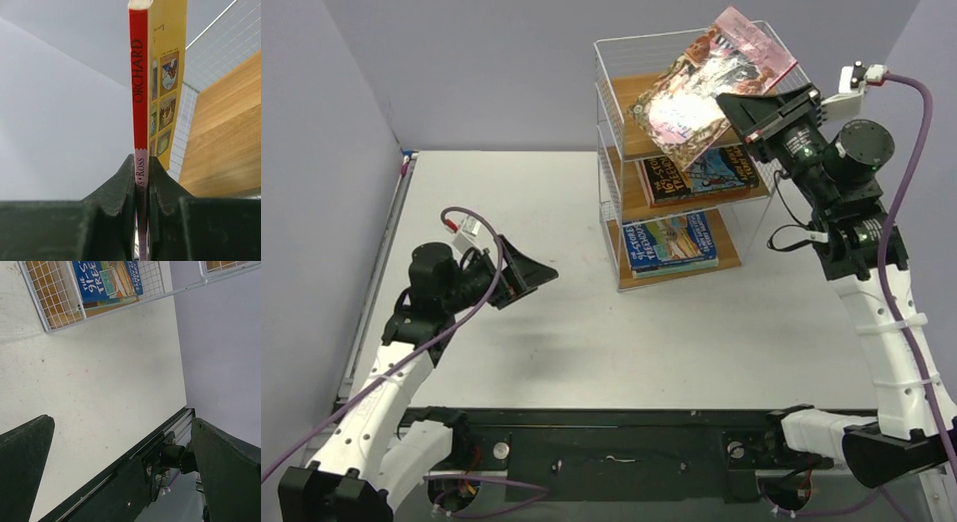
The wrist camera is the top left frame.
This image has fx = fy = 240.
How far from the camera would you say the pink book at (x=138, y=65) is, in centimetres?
7.5 cm
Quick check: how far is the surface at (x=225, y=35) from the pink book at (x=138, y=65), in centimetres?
26.8 cm
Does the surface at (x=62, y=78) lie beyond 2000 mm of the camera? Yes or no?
no
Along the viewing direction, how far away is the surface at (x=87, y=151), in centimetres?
86.0 cm
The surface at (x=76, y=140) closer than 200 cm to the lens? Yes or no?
yes
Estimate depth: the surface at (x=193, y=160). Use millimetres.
300 mm
